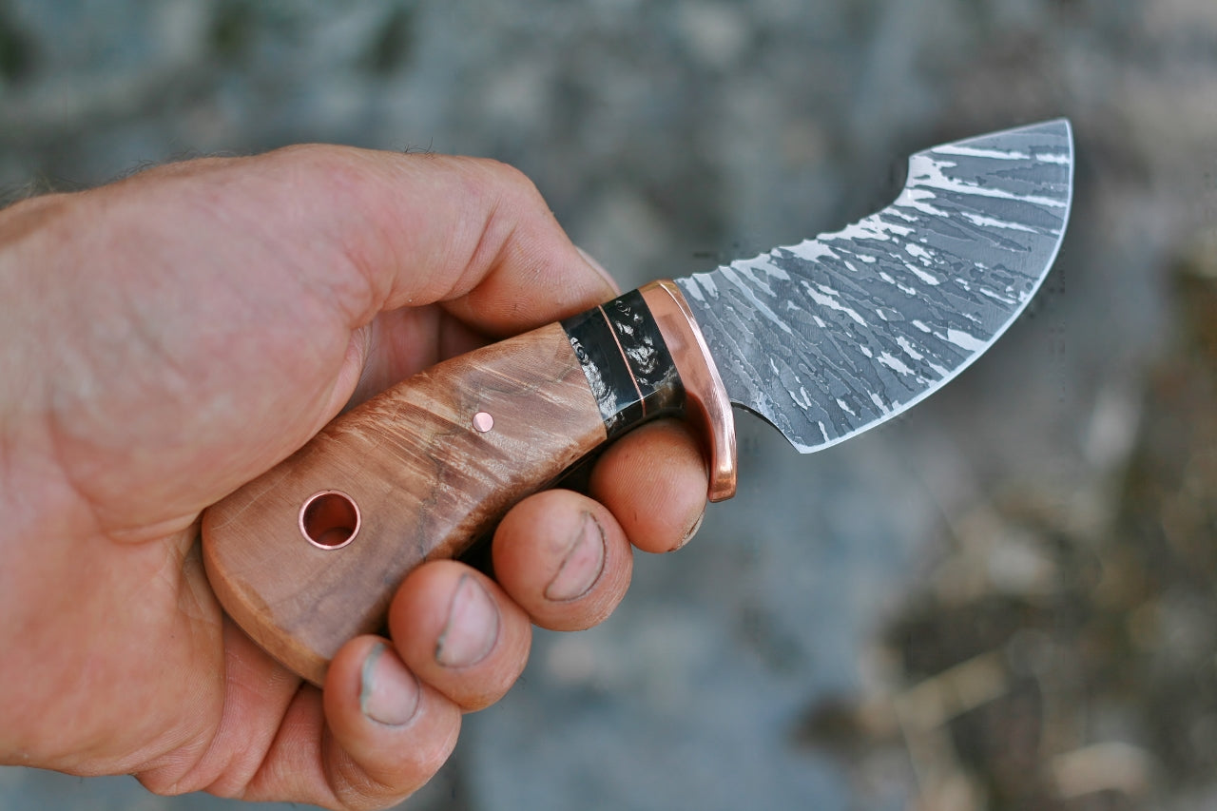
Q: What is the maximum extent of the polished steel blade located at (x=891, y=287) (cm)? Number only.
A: 7.5
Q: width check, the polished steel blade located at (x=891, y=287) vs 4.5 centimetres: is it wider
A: No.
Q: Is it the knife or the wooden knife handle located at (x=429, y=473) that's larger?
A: knife
